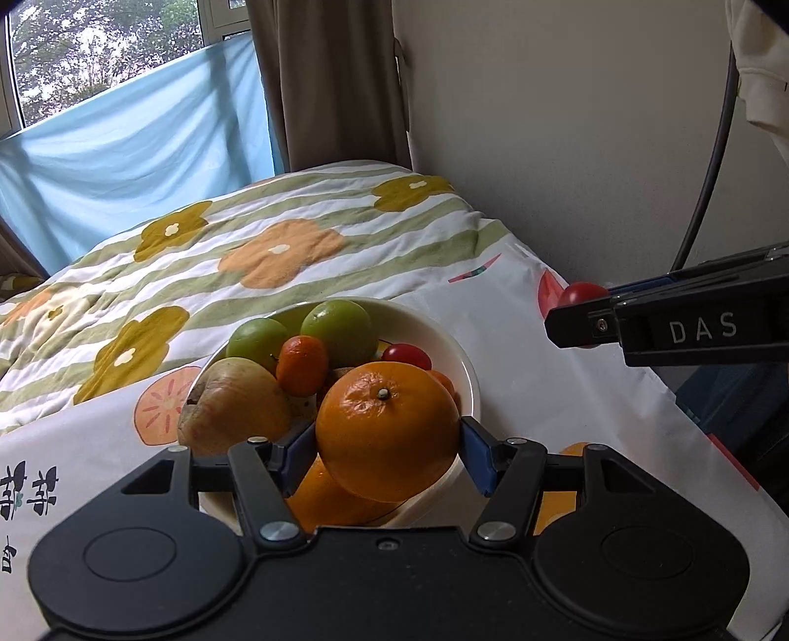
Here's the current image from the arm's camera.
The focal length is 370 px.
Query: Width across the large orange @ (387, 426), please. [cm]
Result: 5.4cm
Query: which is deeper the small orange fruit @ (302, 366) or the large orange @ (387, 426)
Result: The small orange fruit
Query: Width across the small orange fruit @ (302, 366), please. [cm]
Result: 3.1cm
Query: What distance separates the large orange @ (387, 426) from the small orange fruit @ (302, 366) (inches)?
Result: 4.2in
